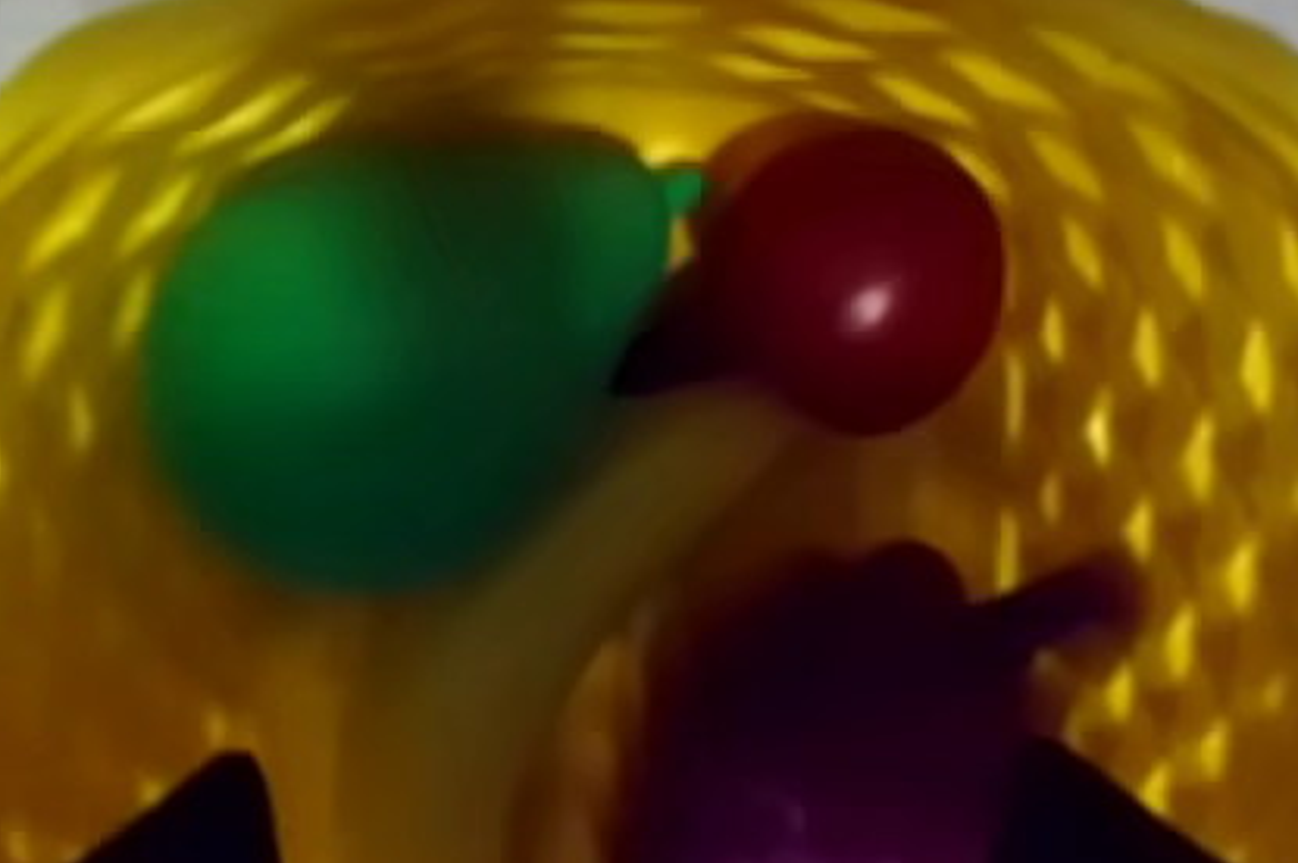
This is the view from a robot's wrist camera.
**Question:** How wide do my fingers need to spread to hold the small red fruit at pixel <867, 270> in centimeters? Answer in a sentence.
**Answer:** The span of the small red fruit at pixel <867, 270> from edge to edge is 4.8 centimetres.

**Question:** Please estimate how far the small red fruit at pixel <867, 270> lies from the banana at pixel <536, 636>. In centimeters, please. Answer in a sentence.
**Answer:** The actual distance between the small red fruit at pixel <867, 270> and the banana at pixel <536, 636> is close to 7.6 centimetres.

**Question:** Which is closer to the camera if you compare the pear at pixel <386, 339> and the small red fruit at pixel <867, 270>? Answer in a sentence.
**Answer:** Weighing the pear at pixel <386, 339> against the small red fruit at pixel <867, 270> for camera distance, the nearer is the pear.

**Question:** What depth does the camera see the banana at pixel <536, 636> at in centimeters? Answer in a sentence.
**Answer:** Relative to the camera, the banana at pixel <536, 636> sits at a depth of 19.0 centimetres.

